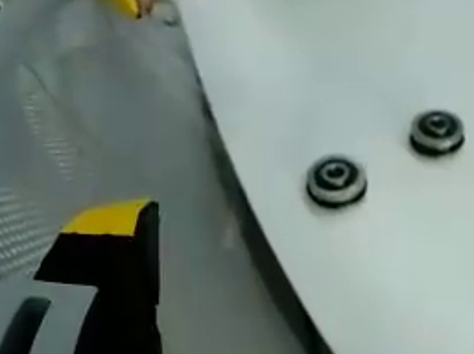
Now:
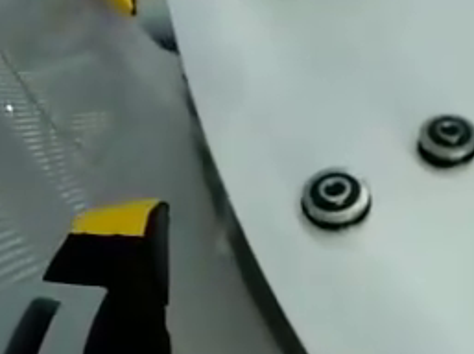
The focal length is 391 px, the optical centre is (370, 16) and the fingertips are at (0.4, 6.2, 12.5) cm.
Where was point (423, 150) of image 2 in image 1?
[414, 141]
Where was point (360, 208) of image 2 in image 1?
[357, 190]
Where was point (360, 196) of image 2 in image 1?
[357, 179]
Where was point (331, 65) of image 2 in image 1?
[333, 67]
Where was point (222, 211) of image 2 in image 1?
[235, 207]
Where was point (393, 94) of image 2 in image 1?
[389, 93]
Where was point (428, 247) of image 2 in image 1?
[418, 226]
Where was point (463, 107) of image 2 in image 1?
[452, 104]
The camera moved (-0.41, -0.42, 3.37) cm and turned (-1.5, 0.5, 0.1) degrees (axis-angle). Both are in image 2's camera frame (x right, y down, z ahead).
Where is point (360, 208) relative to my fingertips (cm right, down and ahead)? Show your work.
Same point in image 1: (357, 190)
Lens distortion: too large to triangulate
Depth by eye ≈ 21.0 cm
Right of the camera ≈ -0.6 cm
Down from the camera ≈ 11.3 cm
Offset = (right, down, depth) − fingertips = (-0.6, 11.3, 21.0) − (0.4, 6.2, 12.5) = (-1.0, 5.1, 8.5) cm
Between the fingers? no
